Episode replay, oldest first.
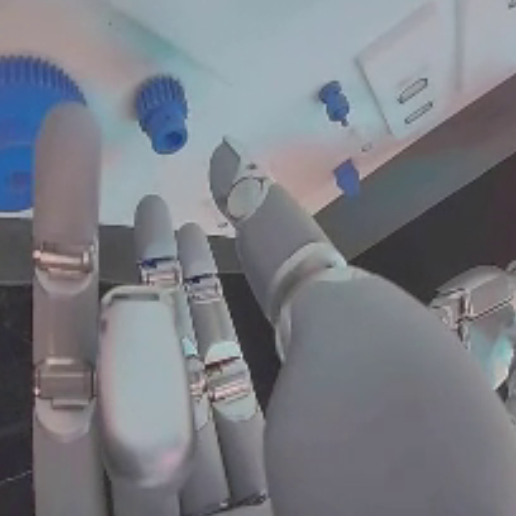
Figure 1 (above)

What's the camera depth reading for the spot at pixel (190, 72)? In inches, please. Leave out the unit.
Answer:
5.6
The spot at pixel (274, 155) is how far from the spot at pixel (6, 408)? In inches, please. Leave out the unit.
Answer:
26.2
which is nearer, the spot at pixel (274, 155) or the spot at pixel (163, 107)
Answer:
spot at pixel (163, 107)
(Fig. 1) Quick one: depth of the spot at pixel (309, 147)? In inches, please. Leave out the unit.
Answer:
9.8
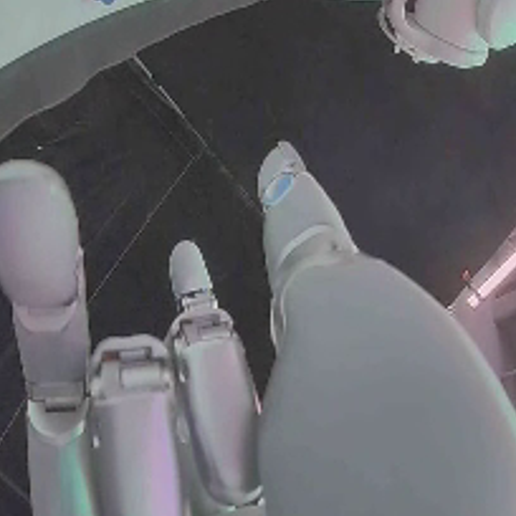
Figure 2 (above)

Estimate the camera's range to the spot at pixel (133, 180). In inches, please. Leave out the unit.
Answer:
36.7
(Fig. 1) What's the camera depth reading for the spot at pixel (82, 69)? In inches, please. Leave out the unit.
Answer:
4.5
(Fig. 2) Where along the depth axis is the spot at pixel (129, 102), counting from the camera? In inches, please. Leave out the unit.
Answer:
39.0
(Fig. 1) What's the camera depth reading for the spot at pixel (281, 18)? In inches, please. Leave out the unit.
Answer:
5.3
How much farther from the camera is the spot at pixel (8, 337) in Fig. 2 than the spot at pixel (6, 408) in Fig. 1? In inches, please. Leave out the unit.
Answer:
3.7
